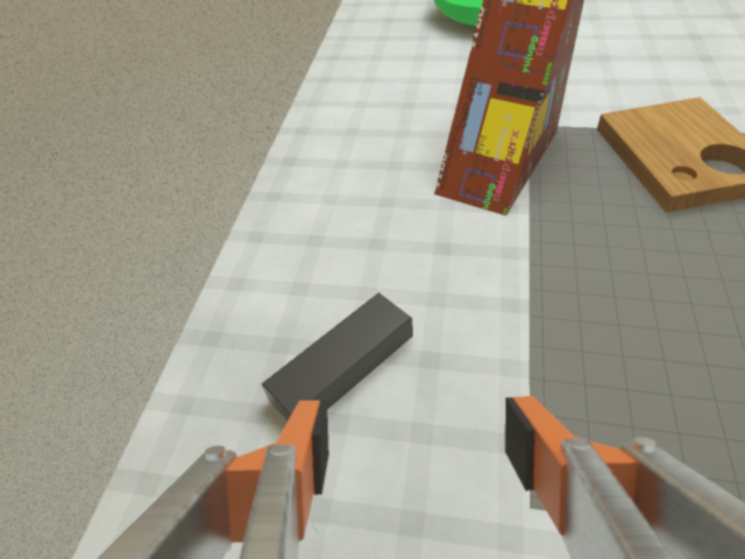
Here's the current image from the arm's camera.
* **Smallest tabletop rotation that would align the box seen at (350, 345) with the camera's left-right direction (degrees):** 43
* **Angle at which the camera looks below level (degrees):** 49
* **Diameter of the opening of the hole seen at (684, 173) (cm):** 1.6
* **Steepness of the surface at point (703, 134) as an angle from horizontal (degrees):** 0
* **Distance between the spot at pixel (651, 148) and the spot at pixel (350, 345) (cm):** 26.1
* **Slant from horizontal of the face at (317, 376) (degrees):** 0
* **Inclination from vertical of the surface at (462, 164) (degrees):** 33
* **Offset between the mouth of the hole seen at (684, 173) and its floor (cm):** 0.5
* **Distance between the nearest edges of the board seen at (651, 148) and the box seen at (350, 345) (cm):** 19.3
